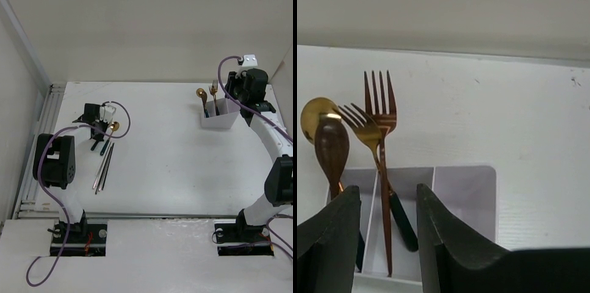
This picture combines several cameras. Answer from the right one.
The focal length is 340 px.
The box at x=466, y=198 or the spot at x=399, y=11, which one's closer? the box at x=466, y=198
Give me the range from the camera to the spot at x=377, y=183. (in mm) about 300 millimeters
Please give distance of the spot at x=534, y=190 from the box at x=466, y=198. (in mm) about 102 millimeters
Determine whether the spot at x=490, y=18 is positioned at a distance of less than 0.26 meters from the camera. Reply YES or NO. NO
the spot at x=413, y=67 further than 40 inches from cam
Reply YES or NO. NO
